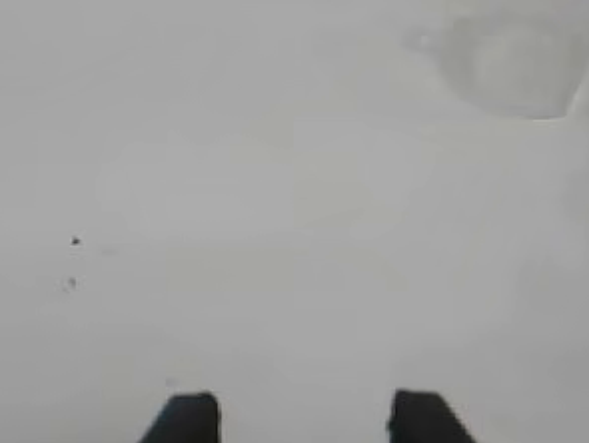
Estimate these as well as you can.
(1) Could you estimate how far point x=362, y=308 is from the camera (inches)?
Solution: 16.0
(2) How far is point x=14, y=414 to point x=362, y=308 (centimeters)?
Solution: 13.7
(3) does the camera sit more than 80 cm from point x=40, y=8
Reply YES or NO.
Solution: NO
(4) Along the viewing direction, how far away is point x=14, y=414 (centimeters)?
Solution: 38.5
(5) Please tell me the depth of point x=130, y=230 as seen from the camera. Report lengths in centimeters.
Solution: 43.1
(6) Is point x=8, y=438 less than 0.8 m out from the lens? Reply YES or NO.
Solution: YES
